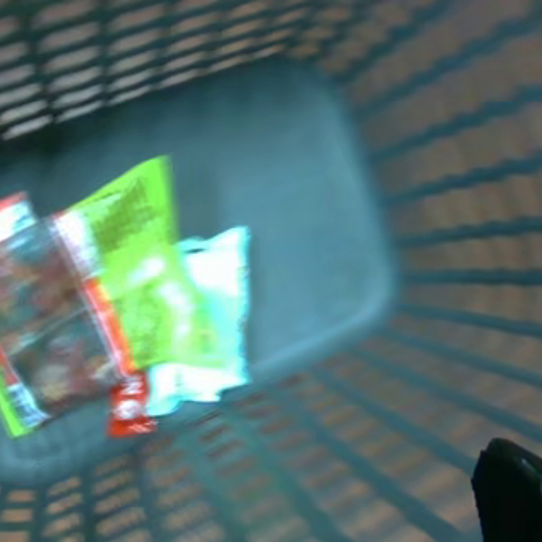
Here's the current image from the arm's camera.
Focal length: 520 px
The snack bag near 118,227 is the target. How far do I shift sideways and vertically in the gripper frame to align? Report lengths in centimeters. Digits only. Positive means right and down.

(-6.9, 4.2)

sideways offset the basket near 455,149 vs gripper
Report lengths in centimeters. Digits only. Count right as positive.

14.7

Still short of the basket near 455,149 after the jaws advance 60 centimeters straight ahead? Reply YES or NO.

NO.

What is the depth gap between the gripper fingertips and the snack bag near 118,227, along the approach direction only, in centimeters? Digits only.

25.1

